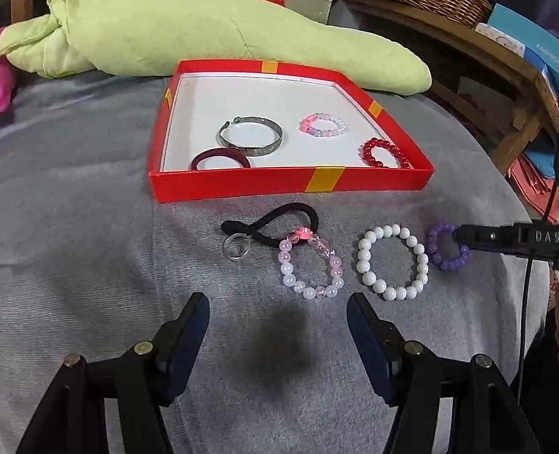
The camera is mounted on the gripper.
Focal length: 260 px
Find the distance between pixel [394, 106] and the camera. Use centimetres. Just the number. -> 41.9
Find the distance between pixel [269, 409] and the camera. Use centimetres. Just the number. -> 11.4
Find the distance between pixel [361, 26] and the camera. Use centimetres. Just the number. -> 83.0
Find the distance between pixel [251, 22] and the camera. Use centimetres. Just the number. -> 30.0
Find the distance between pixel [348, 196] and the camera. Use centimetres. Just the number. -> 22.0
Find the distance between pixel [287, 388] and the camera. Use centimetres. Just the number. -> 12.2
